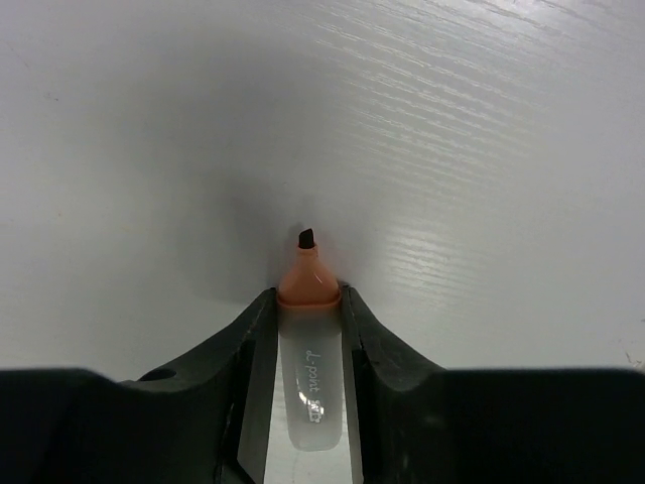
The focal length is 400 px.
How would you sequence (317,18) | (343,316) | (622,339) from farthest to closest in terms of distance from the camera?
(622,339) → (343,316) → (317,18)

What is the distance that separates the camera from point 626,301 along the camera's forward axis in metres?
0.15

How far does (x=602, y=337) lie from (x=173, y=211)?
0.17 meters

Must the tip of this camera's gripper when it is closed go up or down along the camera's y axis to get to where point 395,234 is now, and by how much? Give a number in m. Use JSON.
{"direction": "up", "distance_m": 0.023}

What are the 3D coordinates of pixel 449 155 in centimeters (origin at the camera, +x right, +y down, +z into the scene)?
(3.9, -2.8, 12.4)

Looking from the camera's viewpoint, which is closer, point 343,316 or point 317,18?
point 317,18

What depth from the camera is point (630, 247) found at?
13.9 cm

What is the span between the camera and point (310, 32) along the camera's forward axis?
109mm

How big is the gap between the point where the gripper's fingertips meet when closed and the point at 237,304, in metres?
0.03

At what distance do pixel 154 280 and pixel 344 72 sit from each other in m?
0.10

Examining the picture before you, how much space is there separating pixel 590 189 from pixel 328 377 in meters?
0.11

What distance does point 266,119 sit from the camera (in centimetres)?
11.9

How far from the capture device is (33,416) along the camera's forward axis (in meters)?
0.03

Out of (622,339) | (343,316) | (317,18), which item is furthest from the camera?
(622,339)

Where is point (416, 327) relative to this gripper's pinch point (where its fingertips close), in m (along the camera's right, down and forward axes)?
(0.041, 0.013, 0.006)

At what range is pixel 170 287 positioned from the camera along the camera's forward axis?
147 mm

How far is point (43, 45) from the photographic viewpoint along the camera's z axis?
111 millimetres

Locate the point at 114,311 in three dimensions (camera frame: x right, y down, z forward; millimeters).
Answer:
(-81, 25, 152)

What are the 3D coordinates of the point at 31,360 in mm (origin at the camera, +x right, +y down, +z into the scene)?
(-121, 48, 163)

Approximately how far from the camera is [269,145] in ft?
0.40

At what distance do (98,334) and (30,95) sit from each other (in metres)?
0.09

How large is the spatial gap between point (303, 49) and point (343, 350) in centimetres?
9.7

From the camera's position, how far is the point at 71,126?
0.395ft

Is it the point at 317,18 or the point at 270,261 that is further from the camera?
the point at 270,261

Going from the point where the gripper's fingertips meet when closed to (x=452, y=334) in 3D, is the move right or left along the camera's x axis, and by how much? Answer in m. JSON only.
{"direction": "right", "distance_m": 0.055}

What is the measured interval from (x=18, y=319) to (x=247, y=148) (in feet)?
0.38
